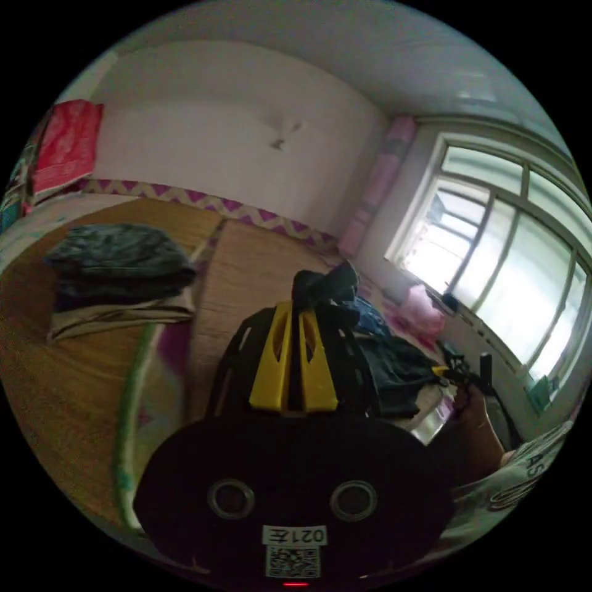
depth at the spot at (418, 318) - 1.25 m
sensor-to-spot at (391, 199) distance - 2.02 m
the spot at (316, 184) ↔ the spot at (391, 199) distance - 1.09 m
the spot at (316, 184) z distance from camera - 2.14 m
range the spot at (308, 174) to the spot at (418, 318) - 2.21 m
